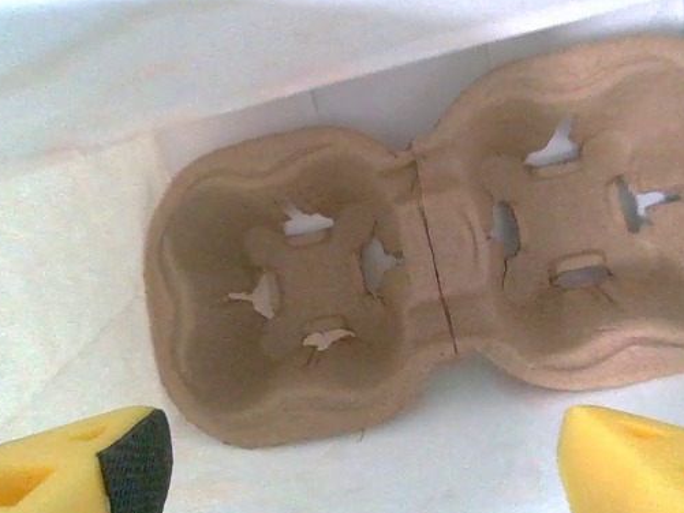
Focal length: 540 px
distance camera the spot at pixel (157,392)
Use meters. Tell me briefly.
Estimated at 0.196 meters.
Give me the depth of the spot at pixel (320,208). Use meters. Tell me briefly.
0.214 meters, roughly.
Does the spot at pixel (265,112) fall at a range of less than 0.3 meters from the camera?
yes
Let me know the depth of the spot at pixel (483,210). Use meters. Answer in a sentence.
It's about 0.181 meters away.
